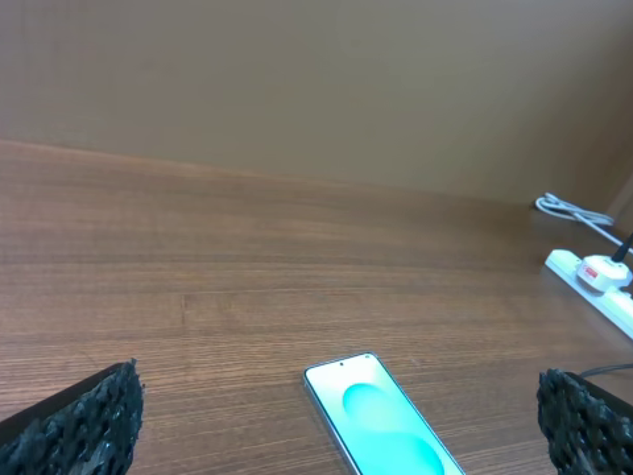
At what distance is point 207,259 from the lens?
42.5cm

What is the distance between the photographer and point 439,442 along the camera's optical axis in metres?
0.29

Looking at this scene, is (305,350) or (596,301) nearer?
(305,350)

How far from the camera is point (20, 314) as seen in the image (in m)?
0.31

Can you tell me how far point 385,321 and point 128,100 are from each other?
1.330 feet

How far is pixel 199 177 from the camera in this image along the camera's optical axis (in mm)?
573

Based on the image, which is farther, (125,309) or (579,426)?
(125,309)

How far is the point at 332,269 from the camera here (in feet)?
1.53

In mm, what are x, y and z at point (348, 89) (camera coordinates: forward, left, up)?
(613, -47, 213)

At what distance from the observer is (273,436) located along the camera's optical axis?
0.917 ft

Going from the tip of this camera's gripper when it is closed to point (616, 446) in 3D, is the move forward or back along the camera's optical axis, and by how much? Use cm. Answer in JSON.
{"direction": "back", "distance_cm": 2.4}

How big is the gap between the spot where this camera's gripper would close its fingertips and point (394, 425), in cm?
23.3

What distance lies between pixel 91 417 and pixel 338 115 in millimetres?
595

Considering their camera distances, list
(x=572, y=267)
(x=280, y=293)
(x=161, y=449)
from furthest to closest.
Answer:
(x=572, y=267) > (x=280, y=293) > (x=161, y=449)

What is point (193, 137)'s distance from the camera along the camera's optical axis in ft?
1.92

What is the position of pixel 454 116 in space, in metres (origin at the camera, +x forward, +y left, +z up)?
(0.695, -0.230, 0.201)

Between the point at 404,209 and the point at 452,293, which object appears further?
the point at 404,209

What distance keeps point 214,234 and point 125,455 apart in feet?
1.25

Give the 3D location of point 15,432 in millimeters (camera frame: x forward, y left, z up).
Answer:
(65, 44, -28)

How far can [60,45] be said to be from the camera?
1.597ft

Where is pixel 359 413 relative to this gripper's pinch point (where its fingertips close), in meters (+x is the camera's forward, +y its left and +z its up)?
(0.208, -0.024, -0.092)

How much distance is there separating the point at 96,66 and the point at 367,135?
14.46 inches

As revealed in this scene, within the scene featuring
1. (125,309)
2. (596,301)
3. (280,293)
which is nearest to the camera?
(125,309)

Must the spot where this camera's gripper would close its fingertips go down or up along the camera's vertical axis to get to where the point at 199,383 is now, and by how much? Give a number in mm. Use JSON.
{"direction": "down", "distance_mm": 67}

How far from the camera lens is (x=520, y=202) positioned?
2.818 ft

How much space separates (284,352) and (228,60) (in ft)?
1.25

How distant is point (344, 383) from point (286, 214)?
27.1 cm
